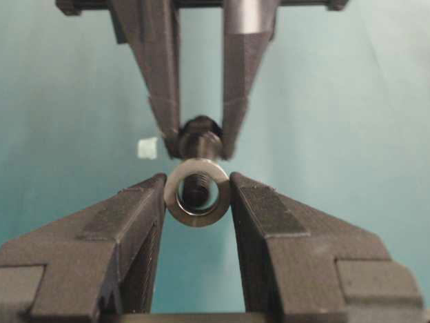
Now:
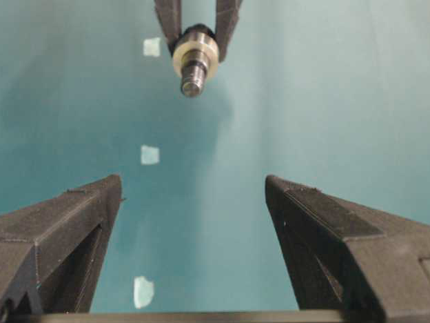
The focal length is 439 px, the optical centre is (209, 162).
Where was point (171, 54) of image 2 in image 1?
[169, 152]
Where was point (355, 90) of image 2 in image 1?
[382, 185]
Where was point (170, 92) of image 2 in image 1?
hidden
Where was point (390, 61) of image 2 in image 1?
[416, 151]
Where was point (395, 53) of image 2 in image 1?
[421, 141]
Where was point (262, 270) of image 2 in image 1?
out of view
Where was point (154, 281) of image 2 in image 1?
out of view
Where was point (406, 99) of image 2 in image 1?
out of view
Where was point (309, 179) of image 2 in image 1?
hidden
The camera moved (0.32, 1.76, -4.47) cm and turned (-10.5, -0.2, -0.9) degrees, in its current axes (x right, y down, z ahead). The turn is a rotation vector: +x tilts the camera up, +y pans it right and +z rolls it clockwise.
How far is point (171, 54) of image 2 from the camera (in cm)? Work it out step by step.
In image 1: (169, 152)
Lens distortion: small
With the camera's turn undone = (169, 152) rotated by (10.5, 0.2, 0.9) degrees = (171, 70)
Parallax in y = 70 - 54 = 16 px
Pixels from centre = 70 - 162 = -92 px
Depth = (focal length * move down - pixels from centre * move ahead) / parallax = (439 * 1.76 - (-92) * (-4.47)) / 16 = (772.64 - 411.24) / 16 = 361.4 / 16 = 22.6 cm
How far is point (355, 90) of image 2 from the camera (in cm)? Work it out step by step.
In image 1: (382, 185)
Lens distortion: small
With the camera's turn undone = (382, 185) rotated by (10.5, 0.2, 0.9) degrees = (385, 107)
Parallax in x = 385 - 355 = 30 px
Pixels from centre = 385 - 209 = 176 px
Depth = (focal length * move right - pixels from centre * move ahead) / parallax = (439 * 0.32 - 176 * (-4.47)) / 30 = (140.48 - (-786.72)) / 30 = 927.2 / 30 = 30.9 cm
